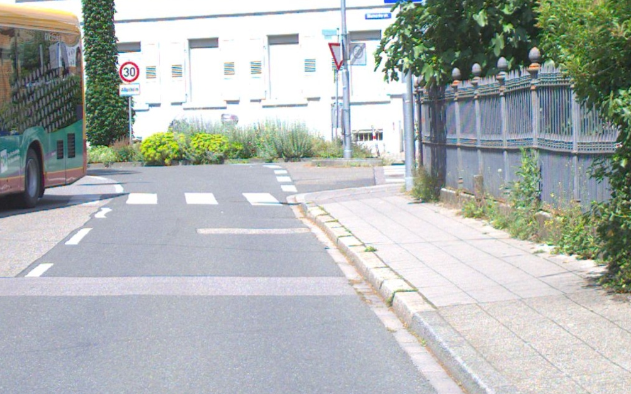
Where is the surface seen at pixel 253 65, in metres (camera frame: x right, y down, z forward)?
(-1.85, -3.89, 64.01)

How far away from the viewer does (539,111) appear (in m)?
21.6

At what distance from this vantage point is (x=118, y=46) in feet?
197

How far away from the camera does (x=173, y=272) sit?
19.8 meters

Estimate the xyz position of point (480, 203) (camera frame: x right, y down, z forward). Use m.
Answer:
(2.01, 0.09, 26.40)

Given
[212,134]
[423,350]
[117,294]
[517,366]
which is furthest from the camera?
[212,134]

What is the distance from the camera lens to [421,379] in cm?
1216

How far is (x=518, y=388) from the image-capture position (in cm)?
1112

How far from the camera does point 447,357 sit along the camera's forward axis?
1330 centimetres

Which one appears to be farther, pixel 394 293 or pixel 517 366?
pixel 394 293

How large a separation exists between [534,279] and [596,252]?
1.16m

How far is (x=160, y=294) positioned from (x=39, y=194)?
15.6 metres

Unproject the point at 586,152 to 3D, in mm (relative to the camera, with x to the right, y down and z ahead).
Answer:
(2346, -388, 18819)

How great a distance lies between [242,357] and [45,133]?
1990 cm

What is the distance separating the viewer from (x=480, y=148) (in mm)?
26440

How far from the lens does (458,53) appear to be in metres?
28.3

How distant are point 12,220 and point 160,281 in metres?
10.5

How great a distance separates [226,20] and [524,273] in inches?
1871

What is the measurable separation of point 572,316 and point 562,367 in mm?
2324

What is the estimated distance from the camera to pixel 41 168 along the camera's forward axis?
32697mm

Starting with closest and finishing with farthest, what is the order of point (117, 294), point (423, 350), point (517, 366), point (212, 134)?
point (517, 366) → point (423, 350) → point (117, 294) → point (212, 134)

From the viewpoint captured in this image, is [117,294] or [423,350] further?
[117,294]
